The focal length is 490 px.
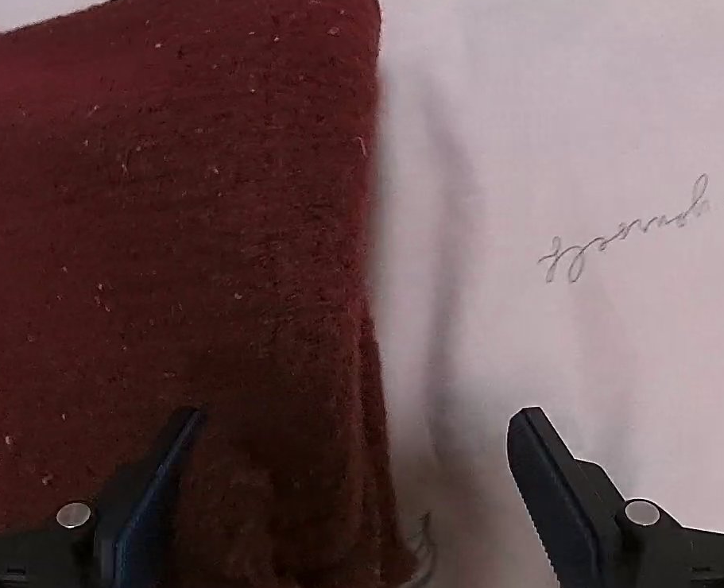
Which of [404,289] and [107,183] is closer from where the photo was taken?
[107,183]

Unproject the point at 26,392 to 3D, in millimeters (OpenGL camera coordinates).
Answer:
(-105, -32, -125)

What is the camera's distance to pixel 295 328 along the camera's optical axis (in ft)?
0.385

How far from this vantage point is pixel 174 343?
122 millimetres

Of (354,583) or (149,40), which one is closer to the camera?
(354,583)

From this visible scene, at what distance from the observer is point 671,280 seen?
0.481 feet

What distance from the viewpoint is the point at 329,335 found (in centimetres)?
11.7

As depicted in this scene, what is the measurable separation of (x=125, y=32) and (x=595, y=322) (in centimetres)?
19.7

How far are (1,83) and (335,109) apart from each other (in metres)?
0.152

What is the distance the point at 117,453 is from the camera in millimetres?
120

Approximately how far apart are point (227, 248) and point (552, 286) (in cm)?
10.3

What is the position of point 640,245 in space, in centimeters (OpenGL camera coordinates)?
(9.8, 1.7, -15.2)

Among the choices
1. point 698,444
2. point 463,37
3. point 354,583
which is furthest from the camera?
point 463,37

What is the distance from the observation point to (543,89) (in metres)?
0.171

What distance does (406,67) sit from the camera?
183 mm

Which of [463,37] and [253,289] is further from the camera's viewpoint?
[463,37]

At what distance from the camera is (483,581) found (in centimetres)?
13.4

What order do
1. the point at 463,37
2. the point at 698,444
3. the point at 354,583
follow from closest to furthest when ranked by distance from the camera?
the point at 354,583 < the point at 698,444 < the point at 463,37

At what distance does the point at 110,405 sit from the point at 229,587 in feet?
0.201

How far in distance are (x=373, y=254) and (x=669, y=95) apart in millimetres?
142

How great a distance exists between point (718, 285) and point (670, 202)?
0.036 m

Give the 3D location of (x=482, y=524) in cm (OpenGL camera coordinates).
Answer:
(3.8, -7.3, -13.9)

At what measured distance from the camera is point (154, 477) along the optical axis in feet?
0.282
